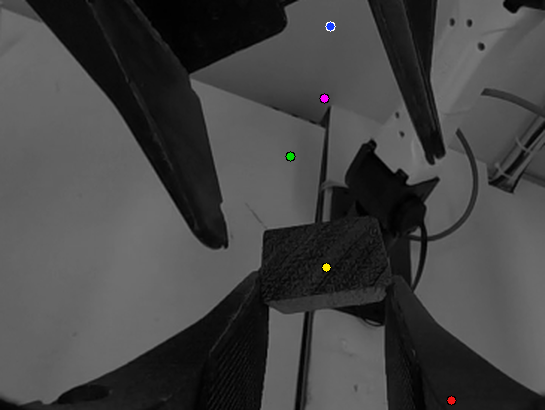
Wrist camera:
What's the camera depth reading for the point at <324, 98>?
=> Approx. 34.4 inches
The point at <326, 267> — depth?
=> Approx. 5.3 inches
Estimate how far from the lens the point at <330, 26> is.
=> Approx. 31.6 inches
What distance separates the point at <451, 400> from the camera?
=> Approx. 2.8 inches
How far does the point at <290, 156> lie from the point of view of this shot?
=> Approx. 31.0 inches
